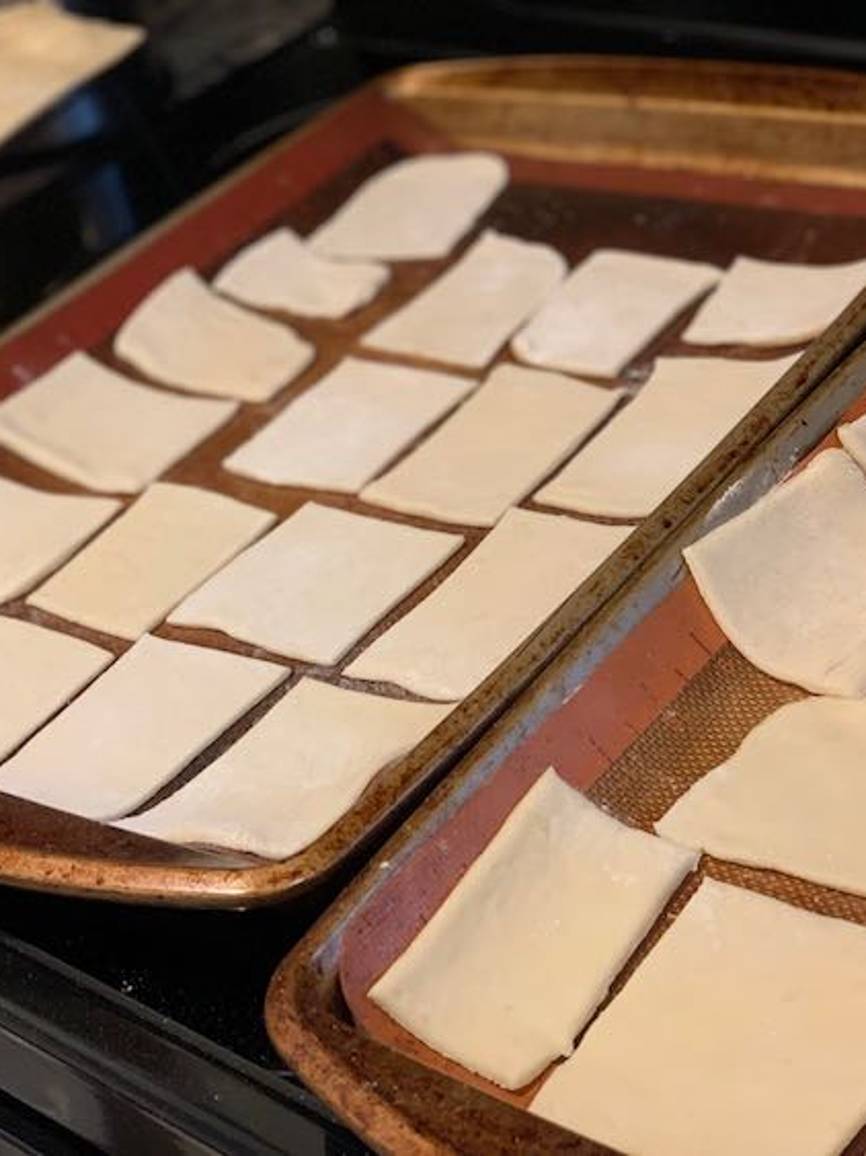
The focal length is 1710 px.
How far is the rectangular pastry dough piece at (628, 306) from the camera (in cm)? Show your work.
Opposite edges: (512, 352), (720, 272)
Physical size ~ 8.1 cm
Apparent size = sqrt((720 - 512)**2 + (352 - 272)**2) = 223 px
Distance from the camera = focal length * physical size / apparent size = 1710 * 8.1 / 223 = 62.1 cm
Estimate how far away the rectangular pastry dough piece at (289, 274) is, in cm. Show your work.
Opposite edges: (236, 254), (368, 303)
Physical size ~ 5.7 cm
Apparent size = sqrt((368 - 236)**2 + (303 - 254)**2) = 141 px
Distance from the camera = focal length * physical size / apparent size = 1710 * 5.7 / 141 = 69.1 cm
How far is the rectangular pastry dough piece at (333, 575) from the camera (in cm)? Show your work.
Opposite edges: (168, 621), (460, 538)
Physical size ~ 9.4 cm
Apparent size = sqrt((460 - 168)**2 + (621 - 538)**2) = 304 px
Distance from the camera = focal length * physical size / apparent size = 1710 * 9.4 / 304 = 52.9 cm
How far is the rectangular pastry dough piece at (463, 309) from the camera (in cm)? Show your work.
Opposite edges: (360, 343), (565, 262)
Physical size ~ 8.4 cm
Apparent size = sqrt((565 - 360)**2 + (343 - 262)**2) = 220 px
Distance from the camera = focal length * physical size / apparent size = 1710 * 8.4 / 220 = 65.3 cm
